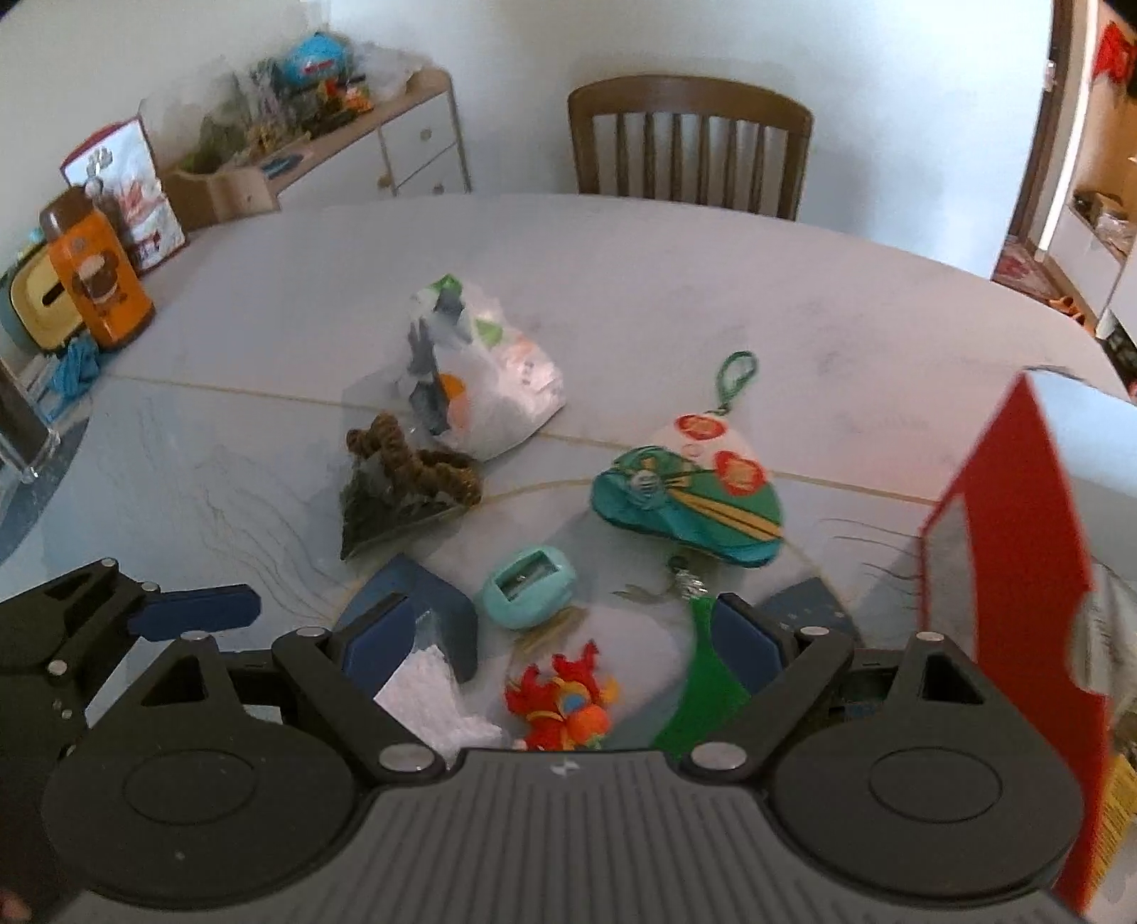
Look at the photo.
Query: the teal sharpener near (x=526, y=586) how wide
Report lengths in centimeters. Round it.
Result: 3
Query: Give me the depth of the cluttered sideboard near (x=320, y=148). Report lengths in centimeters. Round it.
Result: 68
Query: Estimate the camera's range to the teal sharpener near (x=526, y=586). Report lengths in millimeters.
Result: 208
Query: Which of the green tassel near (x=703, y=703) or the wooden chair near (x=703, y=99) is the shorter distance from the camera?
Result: green tassel
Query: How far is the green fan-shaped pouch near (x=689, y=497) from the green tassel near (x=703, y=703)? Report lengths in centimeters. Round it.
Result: 8
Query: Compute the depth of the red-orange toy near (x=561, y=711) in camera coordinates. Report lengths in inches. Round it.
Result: 7
